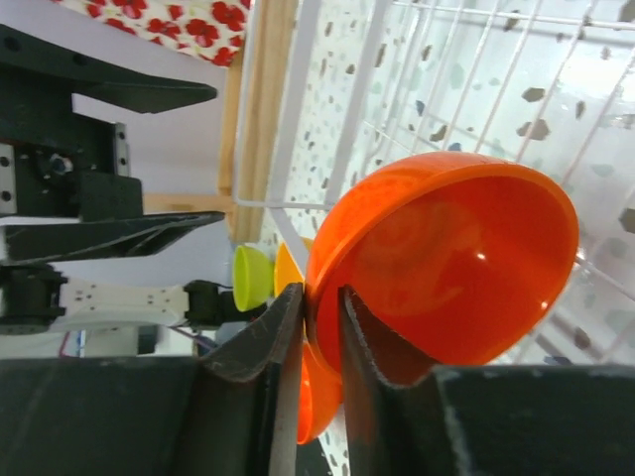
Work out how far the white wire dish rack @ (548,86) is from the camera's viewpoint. approximately 21.7 cm
